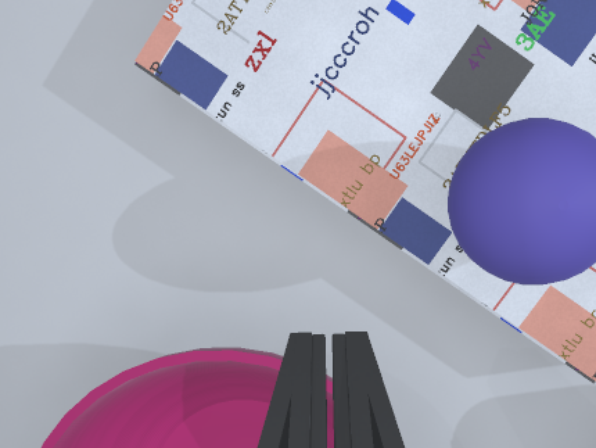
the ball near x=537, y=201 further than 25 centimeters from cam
No.
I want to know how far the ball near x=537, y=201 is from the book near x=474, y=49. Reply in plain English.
6.1 centimeters
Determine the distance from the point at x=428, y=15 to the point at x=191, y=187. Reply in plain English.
They're about 9.4 centimeters apart.
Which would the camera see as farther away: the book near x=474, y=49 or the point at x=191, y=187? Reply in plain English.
The point at x=191, y=187 is deeper.
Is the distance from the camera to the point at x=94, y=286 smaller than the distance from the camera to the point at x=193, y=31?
No.
